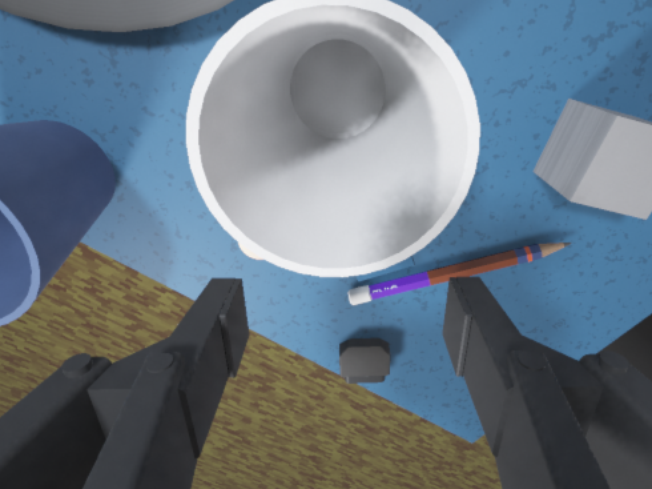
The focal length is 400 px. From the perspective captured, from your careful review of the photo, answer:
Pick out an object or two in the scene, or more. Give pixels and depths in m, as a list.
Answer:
- cube (612,159): 0.167 m
- pencil (453,271): 0.238 m
- cup (333,132): 0.203 m
- plug (363,360): 0.272 m

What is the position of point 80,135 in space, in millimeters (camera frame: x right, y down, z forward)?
(-126, -57, 208)

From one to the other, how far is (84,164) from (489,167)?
8.17 inches

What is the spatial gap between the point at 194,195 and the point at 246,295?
0.242 ft

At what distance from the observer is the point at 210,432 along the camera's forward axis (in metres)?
1.85

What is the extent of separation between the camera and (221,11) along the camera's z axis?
0.18 m

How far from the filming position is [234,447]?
1.90 meters

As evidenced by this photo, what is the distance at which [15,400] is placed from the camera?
5.827 feet

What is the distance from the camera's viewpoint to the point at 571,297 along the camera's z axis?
0.26 metres

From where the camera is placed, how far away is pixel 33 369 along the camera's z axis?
66.12 inches

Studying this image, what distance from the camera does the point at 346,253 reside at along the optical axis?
0.412 ft

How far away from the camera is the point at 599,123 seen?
0.549 feet

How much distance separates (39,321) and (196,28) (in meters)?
1.74

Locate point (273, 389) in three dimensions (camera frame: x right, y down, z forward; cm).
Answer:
(-21.5, 60.1, 170.1)
